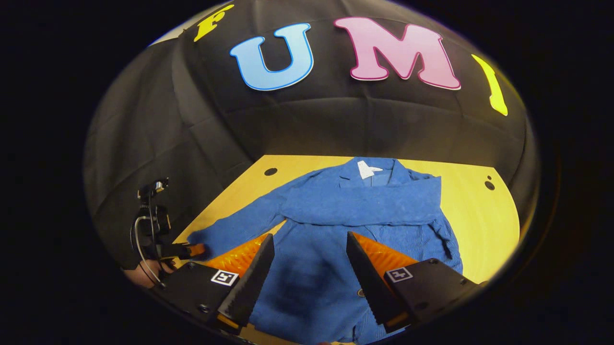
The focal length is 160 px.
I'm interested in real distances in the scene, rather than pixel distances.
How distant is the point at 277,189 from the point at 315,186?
121mm

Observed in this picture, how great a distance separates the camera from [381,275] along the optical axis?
7.0 cm

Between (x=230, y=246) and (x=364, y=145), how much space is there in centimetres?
57.3

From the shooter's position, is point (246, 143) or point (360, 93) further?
point (246, 143)

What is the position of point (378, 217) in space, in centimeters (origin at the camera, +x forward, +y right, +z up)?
(31.5, 16.2, -10.9)

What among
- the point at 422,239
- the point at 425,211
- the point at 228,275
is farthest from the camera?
the point at 425,211

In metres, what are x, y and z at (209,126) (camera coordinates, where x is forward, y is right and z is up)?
(0.575, -0.462, 0.262)

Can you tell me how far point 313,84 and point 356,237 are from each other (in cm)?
50.3

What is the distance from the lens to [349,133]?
524 millimetres

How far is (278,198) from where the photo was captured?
444 mm

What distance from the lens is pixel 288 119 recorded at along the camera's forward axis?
0.56m

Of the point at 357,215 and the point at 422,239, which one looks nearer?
the point at 422,239

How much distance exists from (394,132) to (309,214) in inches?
16.30

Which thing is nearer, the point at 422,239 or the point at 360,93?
the point at 422,239

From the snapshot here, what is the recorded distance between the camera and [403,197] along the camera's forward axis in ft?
1.13

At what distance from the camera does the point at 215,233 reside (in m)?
0.35

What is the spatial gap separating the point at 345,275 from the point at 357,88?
21.57 inches

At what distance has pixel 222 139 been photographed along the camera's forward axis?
65.7 cm

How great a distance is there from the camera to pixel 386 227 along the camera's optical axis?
29.1 centimetres

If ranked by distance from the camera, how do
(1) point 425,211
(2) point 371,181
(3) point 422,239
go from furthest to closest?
(2) point 371,181
(1) point 425,211
(3) point 422,239

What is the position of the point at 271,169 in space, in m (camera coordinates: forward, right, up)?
(0.622, -0.153, 0.029)

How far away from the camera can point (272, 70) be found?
1.309 feet

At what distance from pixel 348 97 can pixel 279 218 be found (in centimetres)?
45.8
